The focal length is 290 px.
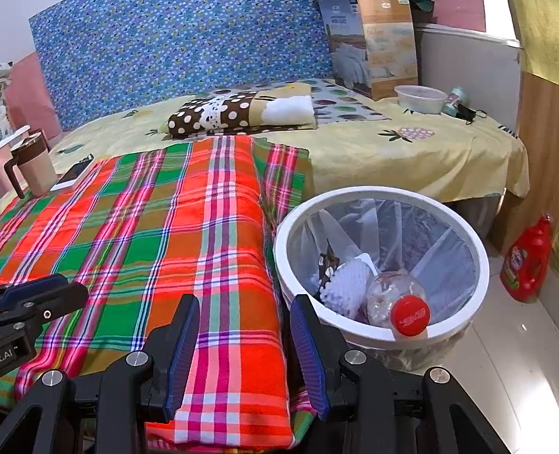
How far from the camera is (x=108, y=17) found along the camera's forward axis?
1.031 meters

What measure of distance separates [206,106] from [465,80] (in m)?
1.040

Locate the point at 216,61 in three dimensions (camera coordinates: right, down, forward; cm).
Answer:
(-30.3, -87.1, 132.8)

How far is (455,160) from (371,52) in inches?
25.63

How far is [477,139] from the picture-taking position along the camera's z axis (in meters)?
0.724

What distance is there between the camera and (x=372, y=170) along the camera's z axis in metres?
0.692

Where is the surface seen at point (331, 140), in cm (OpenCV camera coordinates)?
(14.4, -23.1, 75.3)

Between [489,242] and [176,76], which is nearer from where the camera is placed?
[489,242]

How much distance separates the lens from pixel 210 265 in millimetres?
287

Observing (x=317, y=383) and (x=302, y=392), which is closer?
(x=317, y=383)

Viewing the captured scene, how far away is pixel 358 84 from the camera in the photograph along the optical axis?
123.3 cm

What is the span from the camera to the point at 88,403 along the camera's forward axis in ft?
0.179

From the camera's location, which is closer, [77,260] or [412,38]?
[77,260]

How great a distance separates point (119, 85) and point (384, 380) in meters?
1.701

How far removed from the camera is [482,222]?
88.1cm

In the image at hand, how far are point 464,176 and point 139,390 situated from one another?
2.948ft

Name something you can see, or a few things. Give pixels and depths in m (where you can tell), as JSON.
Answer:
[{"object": "wooden board", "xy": [550, 163]}, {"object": "red detergent bottle", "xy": [529, 258]}, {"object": "white round trash bin", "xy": [479, 248], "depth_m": 0.270}, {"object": "red cap", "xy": [406, 309], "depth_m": 0.194}, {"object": "dark wrapper", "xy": [328, 259], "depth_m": 0.330}]

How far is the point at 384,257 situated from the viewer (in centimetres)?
42.7
